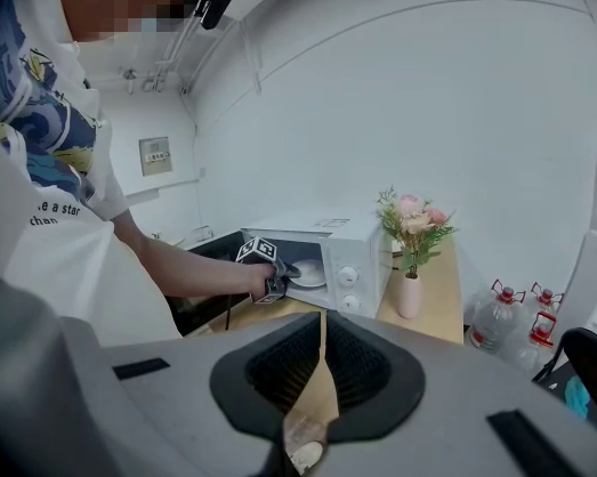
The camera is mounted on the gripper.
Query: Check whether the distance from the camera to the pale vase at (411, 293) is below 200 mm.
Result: No
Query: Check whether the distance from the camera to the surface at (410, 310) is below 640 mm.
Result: Yes
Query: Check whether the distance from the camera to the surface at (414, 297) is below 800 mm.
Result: Yes
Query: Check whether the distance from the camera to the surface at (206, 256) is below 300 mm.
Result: No
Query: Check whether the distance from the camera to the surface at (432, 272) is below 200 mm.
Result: No
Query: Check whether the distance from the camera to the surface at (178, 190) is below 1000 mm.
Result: No
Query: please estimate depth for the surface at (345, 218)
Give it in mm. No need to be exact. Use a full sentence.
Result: Looking through the camera, the surface at (345, 218) is about 451 mm away.
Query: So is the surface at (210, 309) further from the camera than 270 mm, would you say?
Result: Yes
